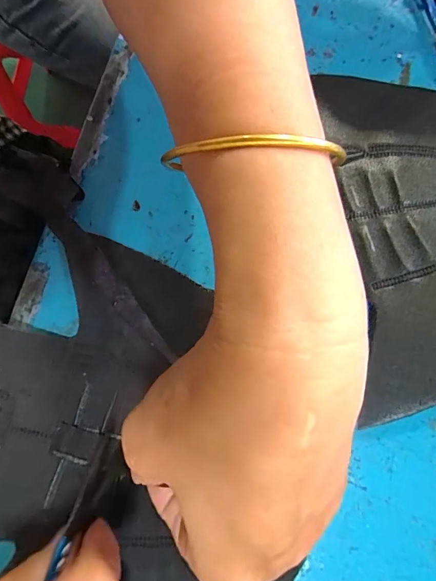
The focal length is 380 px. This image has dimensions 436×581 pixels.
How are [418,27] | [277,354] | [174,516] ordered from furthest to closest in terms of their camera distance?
[418,27], [174,516], [277,354]

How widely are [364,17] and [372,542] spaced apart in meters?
0.308

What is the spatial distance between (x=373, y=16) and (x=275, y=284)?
0.835ft

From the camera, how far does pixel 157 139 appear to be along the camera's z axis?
0.732ft

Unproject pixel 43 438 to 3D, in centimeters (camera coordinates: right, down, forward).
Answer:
(-8.4, 6.9, 19.2)

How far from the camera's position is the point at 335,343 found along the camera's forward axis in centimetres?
9.9

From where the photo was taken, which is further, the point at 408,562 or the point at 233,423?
the point at 408,562

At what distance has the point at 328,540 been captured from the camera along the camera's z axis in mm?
198

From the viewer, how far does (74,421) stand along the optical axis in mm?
195

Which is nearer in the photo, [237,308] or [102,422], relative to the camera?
[237,308]

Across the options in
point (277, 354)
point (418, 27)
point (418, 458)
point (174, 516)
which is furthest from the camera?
point (418, 27)

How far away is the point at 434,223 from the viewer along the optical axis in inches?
8.42

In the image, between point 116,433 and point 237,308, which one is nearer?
point 237,308

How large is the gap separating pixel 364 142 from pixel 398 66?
0.226 ft

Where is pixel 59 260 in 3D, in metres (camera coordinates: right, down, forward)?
(-0.089, -0.018, 0.210)

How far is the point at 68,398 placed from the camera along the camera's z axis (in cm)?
19.7

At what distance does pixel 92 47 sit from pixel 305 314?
1.696 feet

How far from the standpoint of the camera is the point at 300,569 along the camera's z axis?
0.639 feet

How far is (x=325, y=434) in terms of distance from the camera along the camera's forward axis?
0.343 ft

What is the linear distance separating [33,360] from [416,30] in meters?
0.316

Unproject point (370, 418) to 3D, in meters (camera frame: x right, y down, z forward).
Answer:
(0.075, 0.061, 0.203)

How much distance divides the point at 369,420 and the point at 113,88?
0.790ft

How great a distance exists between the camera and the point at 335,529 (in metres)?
0.198
